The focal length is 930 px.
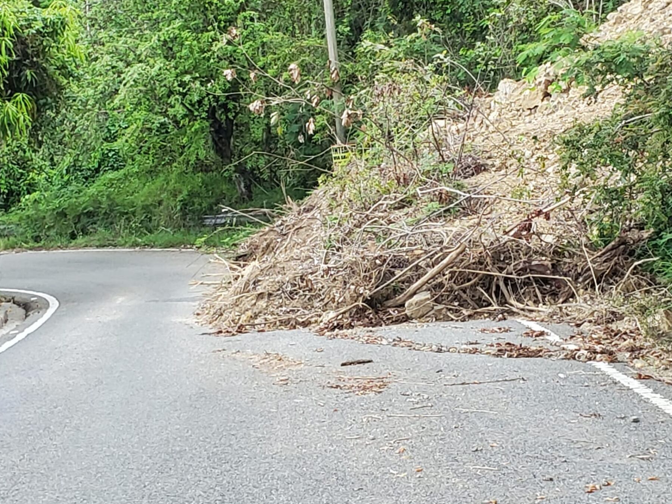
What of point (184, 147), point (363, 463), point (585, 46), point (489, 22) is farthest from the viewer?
point (184, 147)

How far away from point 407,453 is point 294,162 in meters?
14.8

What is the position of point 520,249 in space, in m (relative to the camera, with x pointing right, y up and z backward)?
(2.47, 0.03, -12.35)

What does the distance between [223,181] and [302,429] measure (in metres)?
26.6

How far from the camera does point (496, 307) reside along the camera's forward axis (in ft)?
38.9

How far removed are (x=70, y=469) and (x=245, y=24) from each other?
23388 mm

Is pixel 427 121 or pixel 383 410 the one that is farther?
pixel 427 121

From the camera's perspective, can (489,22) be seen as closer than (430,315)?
No

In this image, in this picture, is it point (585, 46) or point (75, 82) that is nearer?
point (585, 46)

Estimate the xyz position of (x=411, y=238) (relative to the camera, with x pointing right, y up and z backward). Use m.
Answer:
(1.04, 0.19, -12.76)

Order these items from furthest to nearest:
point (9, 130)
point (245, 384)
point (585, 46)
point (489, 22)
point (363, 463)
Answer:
point (489, 22)
point (9, 130)
point (585, 46)
point (245, 384)
point (363, 463)

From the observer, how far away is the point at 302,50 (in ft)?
89.8

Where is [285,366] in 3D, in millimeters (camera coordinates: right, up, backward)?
(-486, -1111, -9143)

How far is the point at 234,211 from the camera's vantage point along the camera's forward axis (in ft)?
54.7

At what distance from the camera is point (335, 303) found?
12.4m

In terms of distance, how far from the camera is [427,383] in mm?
7835

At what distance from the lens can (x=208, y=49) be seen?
27.5 metres

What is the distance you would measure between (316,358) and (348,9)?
72.6 ft

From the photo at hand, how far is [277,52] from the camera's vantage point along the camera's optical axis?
27.3 m

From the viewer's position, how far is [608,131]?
10.8 m

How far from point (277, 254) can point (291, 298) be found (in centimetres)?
160

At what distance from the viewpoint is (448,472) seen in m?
5.40

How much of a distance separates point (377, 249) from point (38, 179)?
27.3 m
